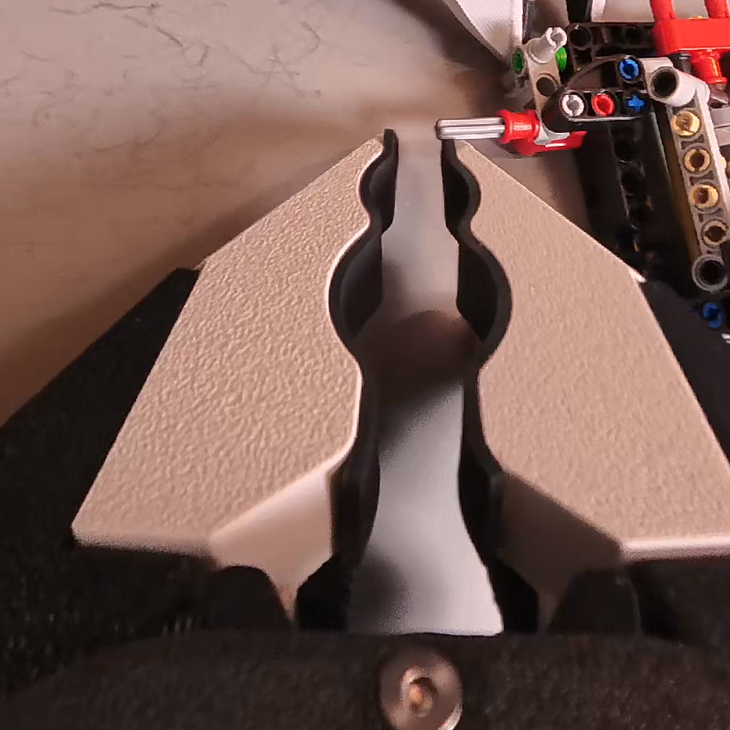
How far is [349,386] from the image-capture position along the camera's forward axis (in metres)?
0.08

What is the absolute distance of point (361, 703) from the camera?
0.06 meters

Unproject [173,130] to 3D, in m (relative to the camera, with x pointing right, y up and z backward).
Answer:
(-0.042, 0.052, -0.147)

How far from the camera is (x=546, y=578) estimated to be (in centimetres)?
7.9

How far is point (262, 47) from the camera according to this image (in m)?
0.15

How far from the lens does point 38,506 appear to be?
0.242ft

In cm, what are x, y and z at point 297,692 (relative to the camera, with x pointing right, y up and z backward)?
(-0.4, -2.2, -5.7)

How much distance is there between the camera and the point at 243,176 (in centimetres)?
15.0

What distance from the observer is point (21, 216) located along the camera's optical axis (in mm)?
142

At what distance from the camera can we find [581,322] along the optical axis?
0.285 feet
